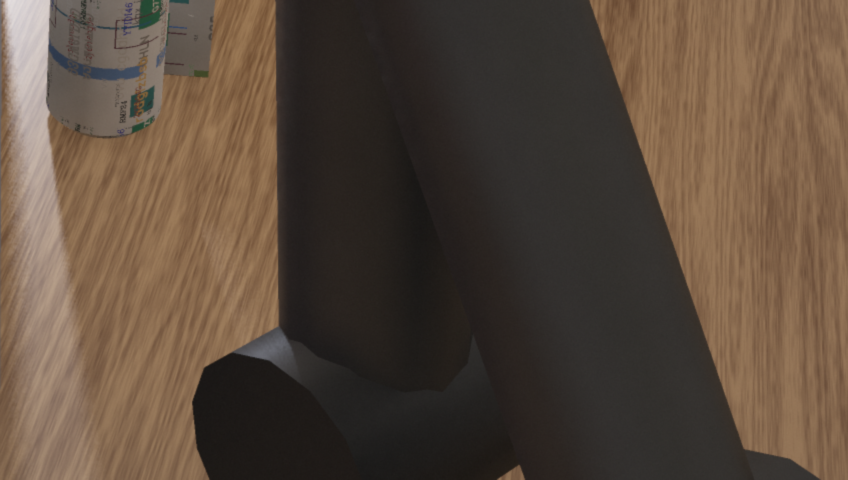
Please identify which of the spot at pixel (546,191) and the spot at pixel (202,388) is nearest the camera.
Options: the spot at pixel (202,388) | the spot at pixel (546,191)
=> the spot at pixel (546,191)
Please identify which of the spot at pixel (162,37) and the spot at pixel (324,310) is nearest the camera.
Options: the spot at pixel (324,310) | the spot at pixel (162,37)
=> the spot at pixel (324,310)
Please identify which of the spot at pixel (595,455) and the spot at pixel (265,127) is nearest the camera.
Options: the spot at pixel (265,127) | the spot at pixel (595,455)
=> the spot at pixel (595,455)
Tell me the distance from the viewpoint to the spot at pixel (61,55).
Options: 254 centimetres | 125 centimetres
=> 125 centimetres
